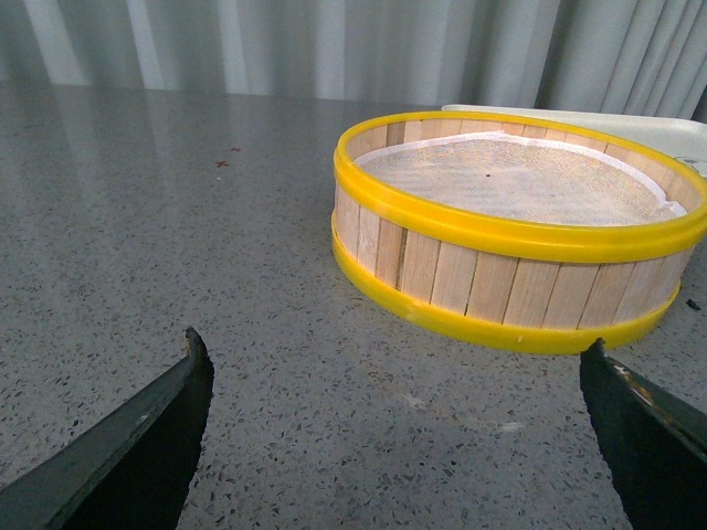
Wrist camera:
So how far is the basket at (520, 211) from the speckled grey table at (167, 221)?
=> 247 millimeters
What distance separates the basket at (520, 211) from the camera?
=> 289 millimeters
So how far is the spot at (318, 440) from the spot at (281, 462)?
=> 16 millimeters
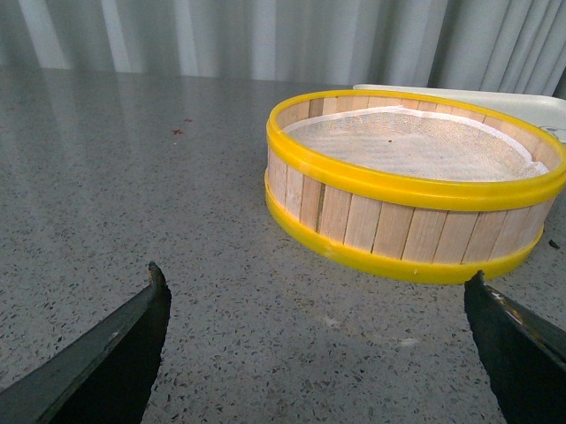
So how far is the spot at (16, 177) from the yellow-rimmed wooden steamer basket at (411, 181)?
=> 328 millimeters
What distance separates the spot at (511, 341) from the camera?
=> 81 millimeters
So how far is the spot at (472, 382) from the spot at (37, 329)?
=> 209 millimeters
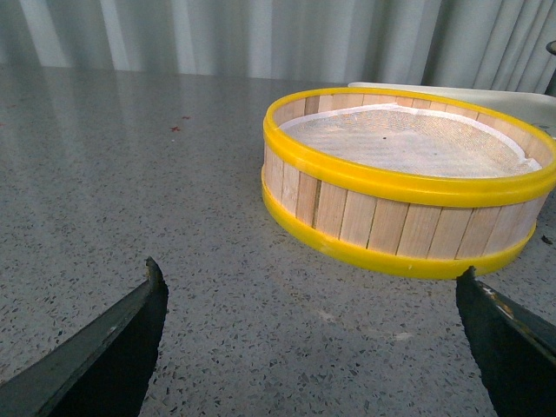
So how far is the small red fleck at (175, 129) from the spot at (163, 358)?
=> 329 millimeters
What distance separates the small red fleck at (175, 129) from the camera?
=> 429 millimeters
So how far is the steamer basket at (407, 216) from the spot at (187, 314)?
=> 132 millimeters
